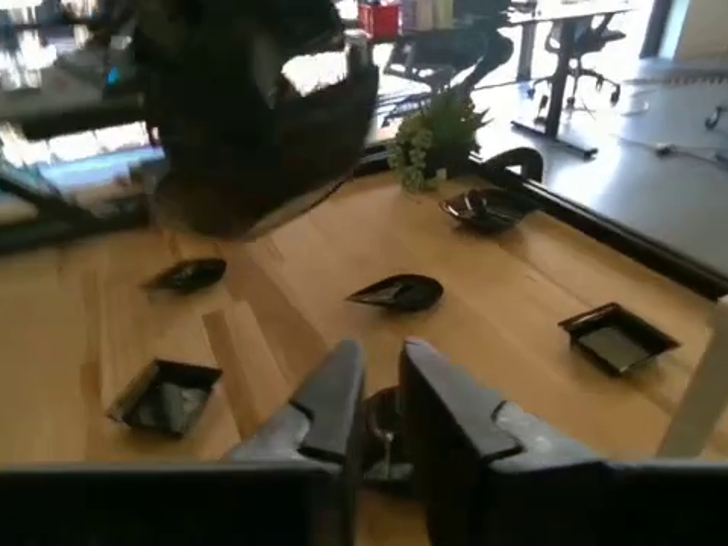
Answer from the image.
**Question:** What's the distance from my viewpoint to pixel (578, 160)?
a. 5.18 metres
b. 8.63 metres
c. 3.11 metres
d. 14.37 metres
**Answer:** c

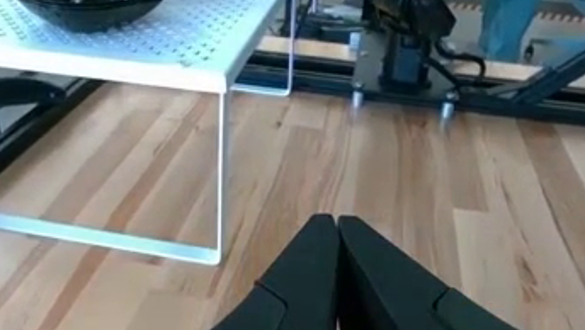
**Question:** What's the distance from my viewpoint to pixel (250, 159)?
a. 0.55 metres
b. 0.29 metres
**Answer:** a

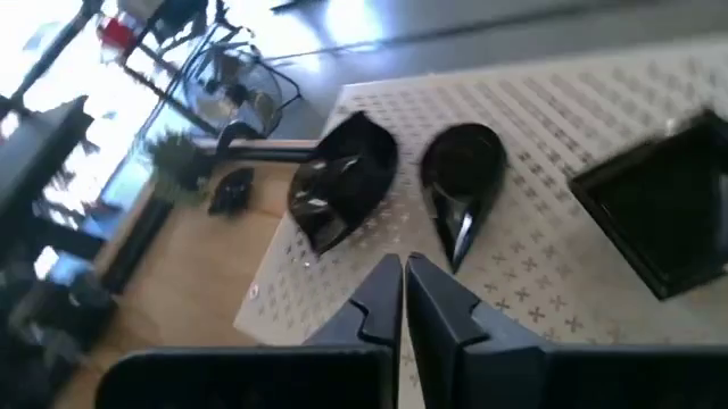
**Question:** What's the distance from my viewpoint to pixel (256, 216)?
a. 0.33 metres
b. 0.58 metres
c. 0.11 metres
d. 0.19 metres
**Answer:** b

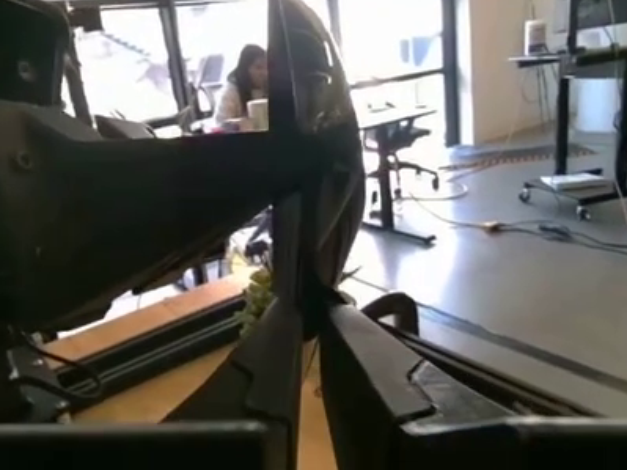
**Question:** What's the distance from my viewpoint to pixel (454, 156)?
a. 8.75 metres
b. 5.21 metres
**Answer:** b

